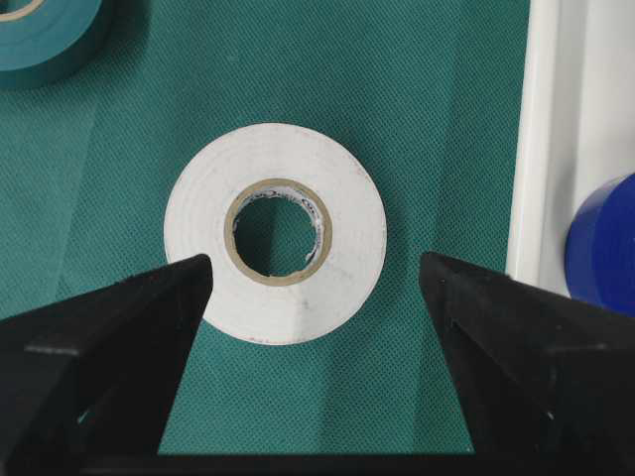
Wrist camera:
depth from camera for the white tape roll @ [275, 246]
(A) 235 millimeters (B) 452 millimeters
(A) 235 millimeters
What is the distance between the camera and the surface at [382, 187]?
(A) 112 millimeters (B) 243 millimeters (C) 527 millimeters (D) 1143 millimeters
(B) 243 millimeters
Range to the surface at [438, 287]?
(A) 140 millimeters (B) 234 millimeters
(A) 140 millimeters
So which is further, the surface at [438, 323] or the surface at [441, 231]?
(A) the surface at [438, 323] (B) the surface at [441, 231]
(B) the surface at [441, 231]
how far away is the surface at [382, 187] from the white tape roll @ [275, 246]
(A) 29 millimeters (B) 46 millimeters
(B) 46 millimeters
Need depth of the surface at [85, 32] from the camera.
(A) 330 millimeters (B) 502 millimeters (C) 217 millimeters (D) 765 millimeters
(C) 217 millimeters
What's the camera depth reading for the surface at [309, 160]?
(A) 366 millimeters (B) 132 millimeters (C) 220 millimeters
(C) 220 millimeters
